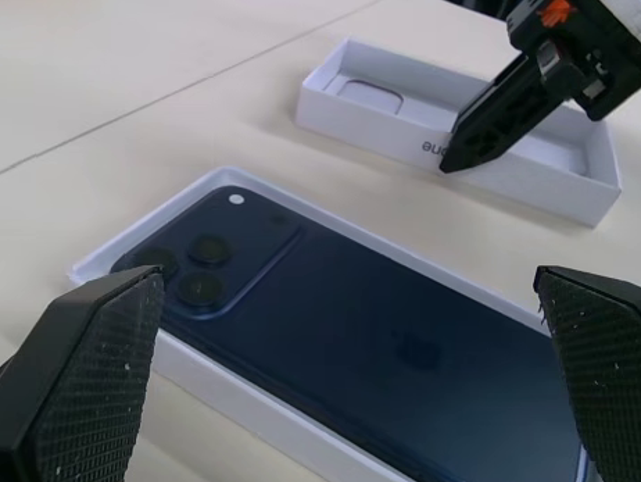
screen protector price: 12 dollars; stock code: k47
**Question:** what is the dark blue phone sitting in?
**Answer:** a shallow white box

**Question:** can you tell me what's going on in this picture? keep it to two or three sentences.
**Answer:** a dark blue phone is lying back side up in a shallow white box on a pale table, with its cameras showing. behind it there's an empty white box part, and a black gripper-like tool reaches in over it from the top right. two dark textured gripper fingers show at the left and right edges.

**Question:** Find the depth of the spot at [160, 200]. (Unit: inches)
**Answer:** ~9 inches

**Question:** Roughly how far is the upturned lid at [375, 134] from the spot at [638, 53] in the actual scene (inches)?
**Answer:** ~5 inches

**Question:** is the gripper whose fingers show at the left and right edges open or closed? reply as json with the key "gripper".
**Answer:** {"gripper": "open"}

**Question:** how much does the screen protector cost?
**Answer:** 12 dollars

